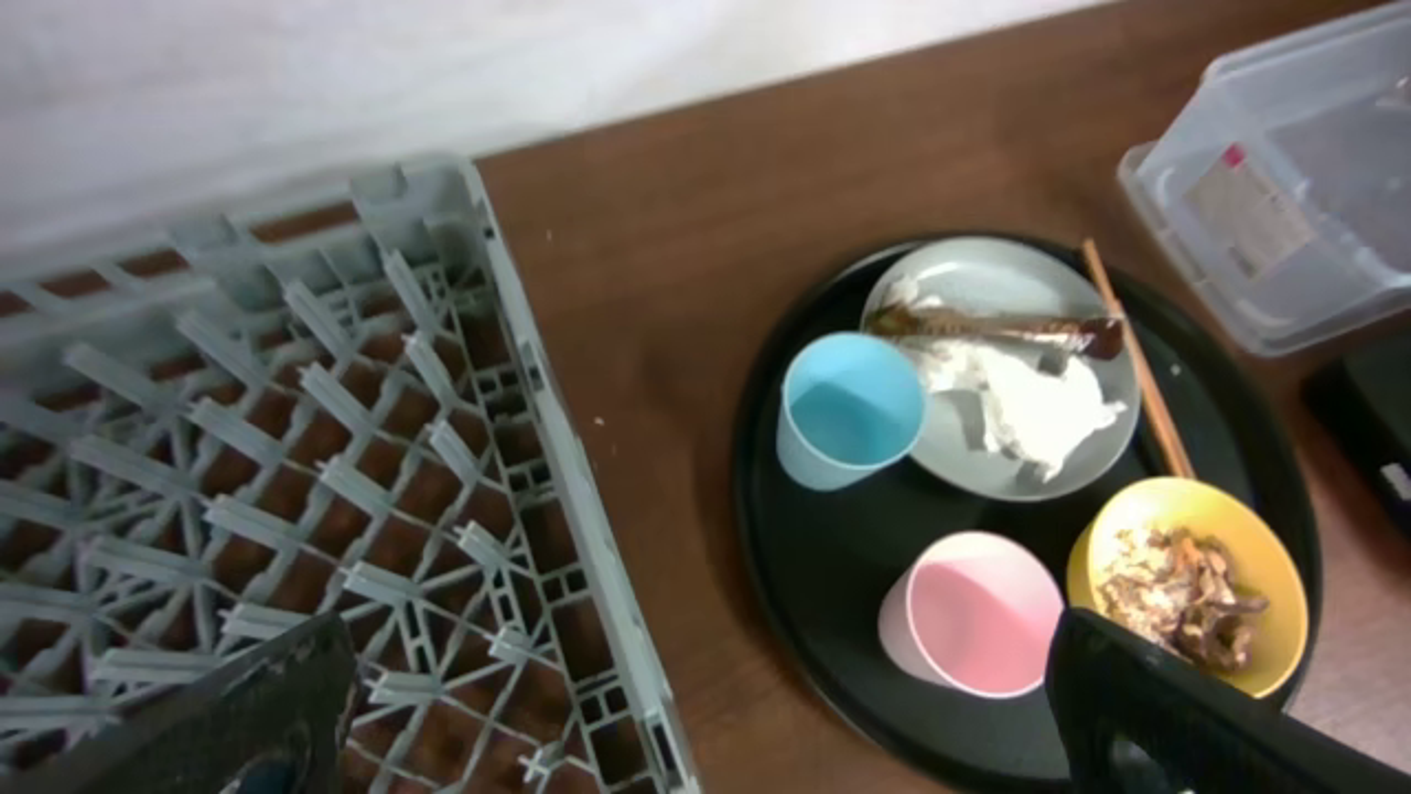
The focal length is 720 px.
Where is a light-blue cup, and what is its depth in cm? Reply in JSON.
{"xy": [854, 395], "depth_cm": 42.5}
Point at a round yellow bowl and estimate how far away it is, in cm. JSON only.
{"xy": [1169, 503], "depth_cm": 42.2}
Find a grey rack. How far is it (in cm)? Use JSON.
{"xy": [292, 444], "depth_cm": 42.6}
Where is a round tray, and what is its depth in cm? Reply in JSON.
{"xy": [830, 543], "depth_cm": 43.4}
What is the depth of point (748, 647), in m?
0.411
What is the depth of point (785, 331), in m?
0.471
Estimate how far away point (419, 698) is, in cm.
36.2
